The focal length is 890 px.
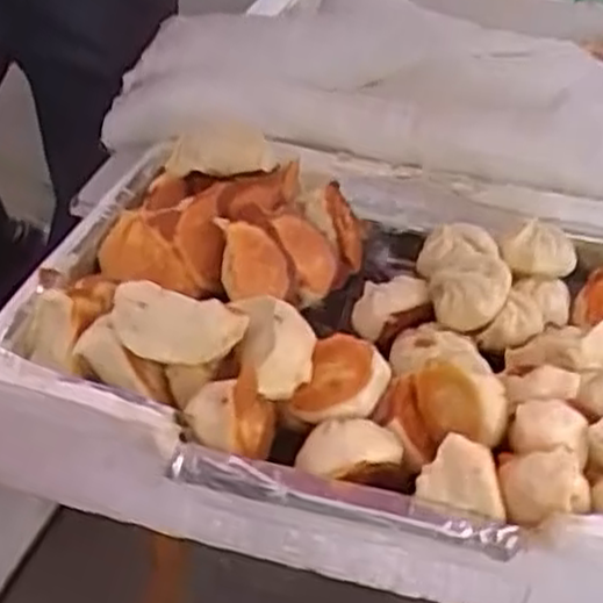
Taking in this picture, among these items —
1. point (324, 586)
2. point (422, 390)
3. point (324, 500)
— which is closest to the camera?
point (324, 500)

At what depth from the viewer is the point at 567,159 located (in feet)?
3.222

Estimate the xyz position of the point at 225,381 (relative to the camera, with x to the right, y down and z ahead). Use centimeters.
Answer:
(-5.6, 5.9, 66.6)

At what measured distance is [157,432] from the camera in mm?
634

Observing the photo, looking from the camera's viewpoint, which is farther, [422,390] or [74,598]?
[74,598]

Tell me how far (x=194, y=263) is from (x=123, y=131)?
250 mm

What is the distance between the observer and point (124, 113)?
39.24 inches

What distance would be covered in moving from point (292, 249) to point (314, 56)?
13.20 inches

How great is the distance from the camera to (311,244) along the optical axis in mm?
881

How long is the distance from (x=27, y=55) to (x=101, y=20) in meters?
0.139

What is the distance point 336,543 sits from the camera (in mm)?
654

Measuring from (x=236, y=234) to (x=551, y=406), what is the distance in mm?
332

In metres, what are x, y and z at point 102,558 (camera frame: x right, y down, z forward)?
(-0.310, 0.400, 1.429)

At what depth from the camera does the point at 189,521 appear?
67.3 cm

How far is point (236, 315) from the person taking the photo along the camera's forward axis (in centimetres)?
68.5

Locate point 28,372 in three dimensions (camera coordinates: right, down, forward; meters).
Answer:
(-0.194, 0.050, 0.643)

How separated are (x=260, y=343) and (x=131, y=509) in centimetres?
15.6

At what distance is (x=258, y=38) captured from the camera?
109.3cm

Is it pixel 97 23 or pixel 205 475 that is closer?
pixel 205 475

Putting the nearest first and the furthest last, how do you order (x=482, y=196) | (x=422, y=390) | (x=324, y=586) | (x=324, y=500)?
(x=324, y=500) → (x=422, y=390) → (x=482, y=196) → (x=324, y=586)

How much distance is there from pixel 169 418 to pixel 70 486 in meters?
0.109

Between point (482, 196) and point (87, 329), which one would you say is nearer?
point (87, 329)

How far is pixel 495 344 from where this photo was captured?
80.7 centimetres
